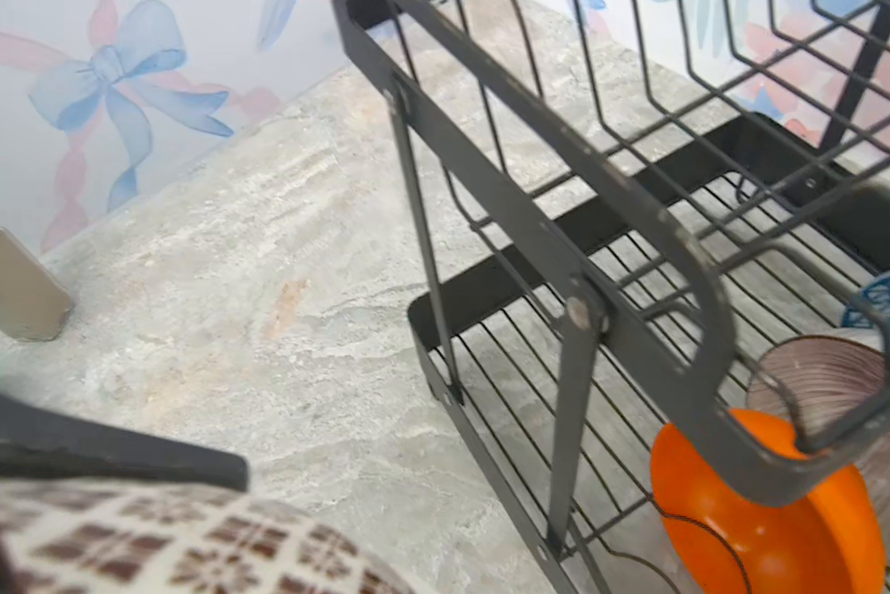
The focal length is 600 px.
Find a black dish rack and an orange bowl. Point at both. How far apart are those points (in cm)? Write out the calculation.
Black dish rack: pixel (620, 309), depth ≈ 13.0 cm
Orange bowl: pixel (810, 551), depth ≈ 27.0 cm
Difference in the image plane ≈ 15.8 cm
Depth difference = 27.0 - 13.0 = 14.0 cm
Straight-line distance = √(difference in the image plane² + depth difference²) = √(15.8² + 14.0²) = 21.1 cm
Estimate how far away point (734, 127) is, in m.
0.411
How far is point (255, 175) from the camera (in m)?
0.550
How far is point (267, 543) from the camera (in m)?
0.071
